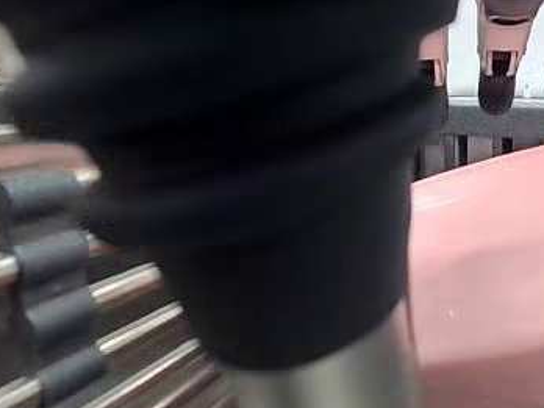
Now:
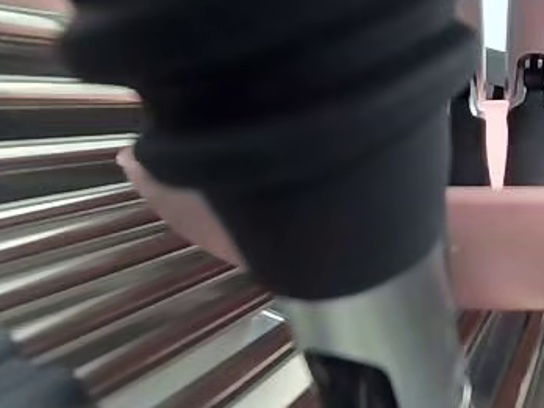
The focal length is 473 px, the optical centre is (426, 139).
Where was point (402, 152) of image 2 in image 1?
moved
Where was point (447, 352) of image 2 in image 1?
moved
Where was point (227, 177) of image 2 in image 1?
on the gripper
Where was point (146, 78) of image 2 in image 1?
on the gripper
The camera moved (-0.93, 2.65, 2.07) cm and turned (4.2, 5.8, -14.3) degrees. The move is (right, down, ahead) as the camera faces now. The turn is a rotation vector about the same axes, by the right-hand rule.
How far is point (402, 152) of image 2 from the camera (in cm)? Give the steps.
Same point in image 1: it moved, so can't triangulate
Depth ≈ 5.2 cm
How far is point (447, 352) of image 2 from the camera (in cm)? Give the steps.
Same point in image 1: it moved, so can't triangulate
Depth ≈ 7.0 cm
